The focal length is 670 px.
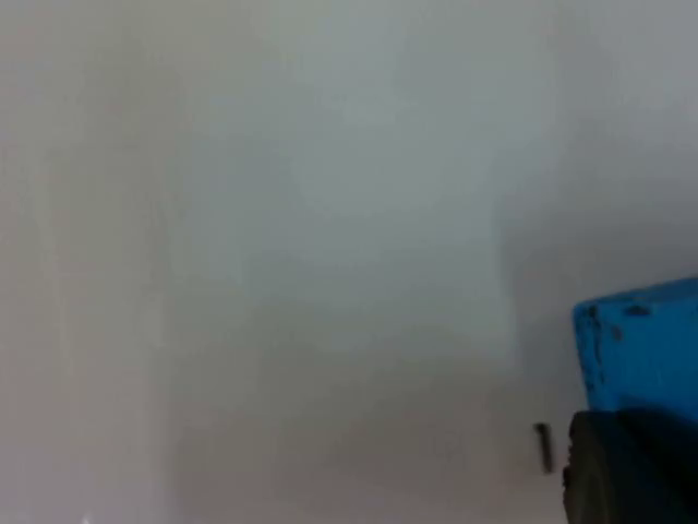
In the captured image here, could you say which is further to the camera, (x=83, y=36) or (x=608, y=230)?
(x=608, y=230)

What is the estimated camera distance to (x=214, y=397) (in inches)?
4.89

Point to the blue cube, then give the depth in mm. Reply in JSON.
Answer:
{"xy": [644, 344], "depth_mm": 115}

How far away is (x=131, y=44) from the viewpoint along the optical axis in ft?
0.41

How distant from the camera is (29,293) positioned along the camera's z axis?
0.12 metres

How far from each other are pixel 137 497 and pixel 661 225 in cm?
12.2

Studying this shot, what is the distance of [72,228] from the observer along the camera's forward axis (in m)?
0.12

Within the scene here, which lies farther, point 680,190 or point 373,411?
point 680,190

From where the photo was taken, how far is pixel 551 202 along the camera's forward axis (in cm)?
14.4

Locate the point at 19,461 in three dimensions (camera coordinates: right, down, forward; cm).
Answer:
(-5.7, 3.2, 11.6)

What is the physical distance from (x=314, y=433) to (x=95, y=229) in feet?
0.18

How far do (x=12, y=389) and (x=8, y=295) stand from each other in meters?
0.02

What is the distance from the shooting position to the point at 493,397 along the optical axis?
5.44 inches

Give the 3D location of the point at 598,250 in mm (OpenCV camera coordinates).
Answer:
(53, -5, 146)

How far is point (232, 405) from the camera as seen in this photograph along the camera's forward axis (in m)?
0.12

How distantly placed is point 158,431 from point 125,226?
0.04 meters

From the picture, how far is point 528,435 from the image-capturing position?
140 mm
